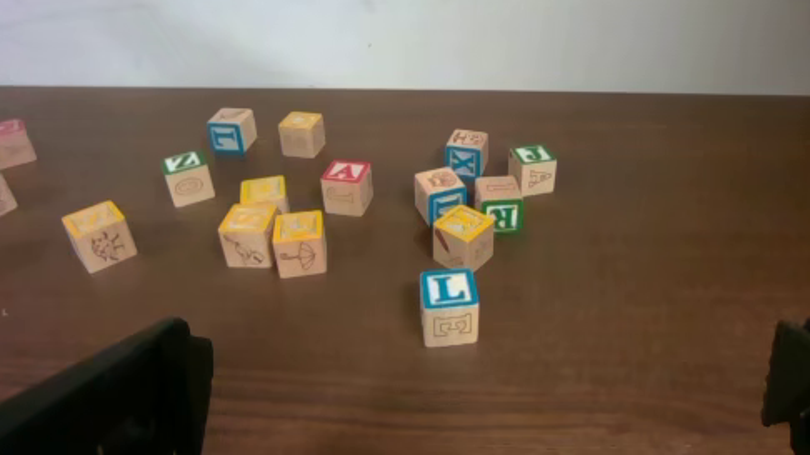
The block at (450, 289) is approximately 31 millimeters in width.
